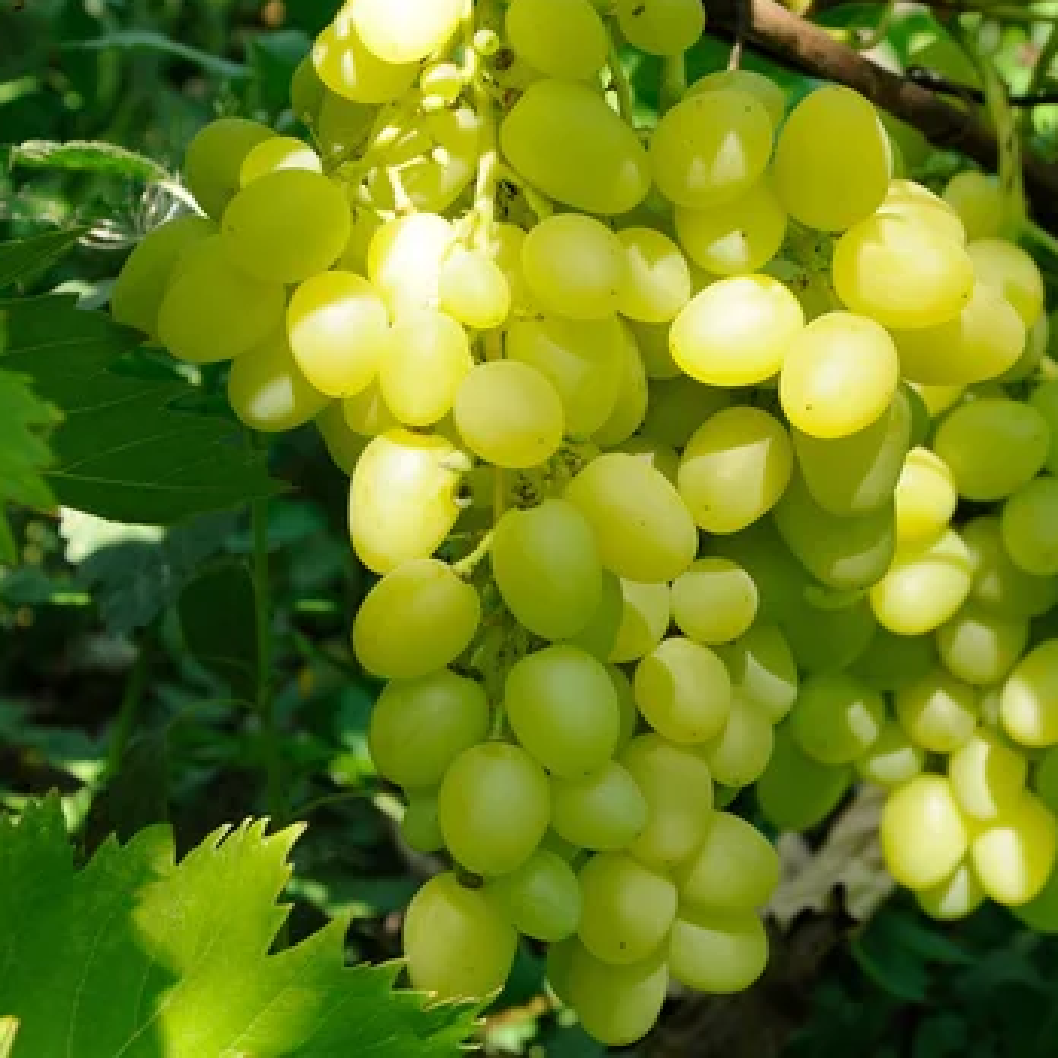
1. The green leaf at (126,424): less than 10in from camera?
no
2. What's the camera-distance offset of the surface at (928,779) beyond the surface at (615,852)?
roughly 4.0in
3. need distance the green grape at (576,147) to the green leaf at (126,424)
roughly 3.7in
